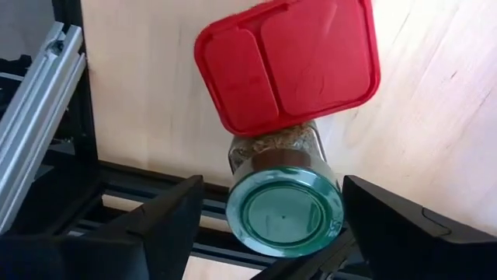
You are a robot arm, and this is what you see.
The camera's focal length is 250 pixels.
**Is the green-lidded jar at (286, 210) left or right of the gripper, and by how much, in cm?**
Right 0.3 centimeters.

